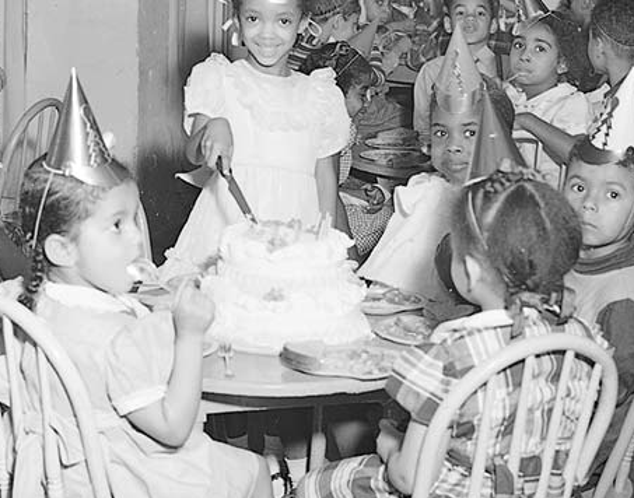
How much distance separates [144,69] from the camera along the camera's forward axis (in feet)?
19.5

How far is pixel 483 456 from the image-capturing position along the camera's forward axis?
2.36m

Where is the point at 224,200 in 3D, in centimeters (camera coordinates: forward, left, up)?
(359, 21, 11)

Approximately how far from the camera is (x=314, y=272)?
281cm

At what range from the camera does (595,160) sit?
9.54 feet

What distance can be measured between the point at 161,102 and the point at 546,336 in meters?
4.02

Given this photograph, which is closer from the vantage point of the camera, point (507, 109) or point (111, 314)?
point (111, 314)

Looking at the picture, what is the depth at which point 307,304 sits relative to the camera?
279 centimetres

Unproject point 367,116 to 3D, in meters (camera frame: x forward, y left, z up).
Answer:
(5.37, -0.17, 0.45)

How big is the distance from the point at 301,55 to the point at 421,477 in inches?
135

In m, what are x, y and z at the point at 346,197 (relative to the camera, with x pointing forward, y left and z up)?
(4.77, -0.09, 0.15)

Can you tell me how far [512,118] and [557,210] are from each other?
1720mm

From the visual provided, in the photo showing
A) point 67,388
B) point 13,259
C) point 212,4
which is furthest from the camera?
point 212,4

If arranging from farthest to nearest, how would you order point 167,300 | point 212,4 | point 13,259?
1. point 212,4
2. point 13,259
3. point 167,300

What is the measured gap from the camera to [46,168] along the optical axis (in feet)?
8.27

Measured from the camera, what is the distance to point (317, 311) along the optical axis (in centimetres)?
278

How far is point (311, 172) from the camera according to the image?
3.79 meters

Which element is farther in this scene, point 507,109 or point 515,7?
point 515,7

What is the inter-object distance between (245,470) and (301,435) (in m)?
1.00

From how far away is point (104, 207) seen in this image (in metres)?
2.52

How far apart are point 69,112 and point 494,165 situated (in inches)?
29.9

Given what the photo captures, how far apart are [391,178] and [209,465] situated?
2276 millimetres

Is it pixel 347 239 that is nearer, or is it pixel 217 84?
pixel 347 239
